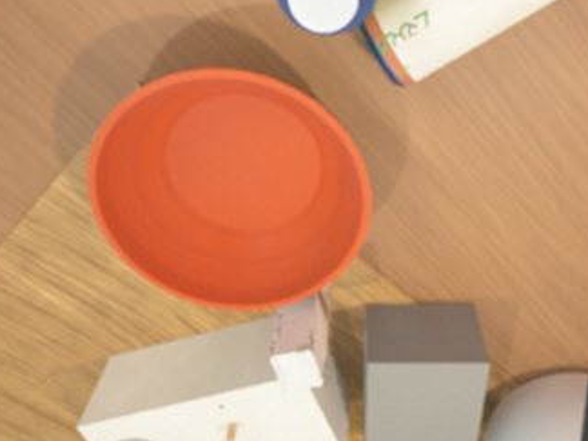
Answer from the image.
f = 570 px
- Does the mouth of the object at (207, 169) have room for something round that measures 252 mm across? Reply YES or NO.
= NO
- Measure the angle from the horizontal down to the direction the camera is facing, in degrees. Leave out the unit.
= 56
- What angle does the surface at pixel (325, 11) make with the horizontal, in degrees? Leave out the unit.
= 0
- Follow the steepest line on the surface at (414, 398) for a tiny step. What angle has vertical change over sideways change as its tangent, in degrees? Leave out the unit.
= 0
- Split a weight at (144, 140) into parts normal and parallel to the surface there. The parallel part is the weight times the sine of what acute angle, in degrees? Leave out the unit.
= 53
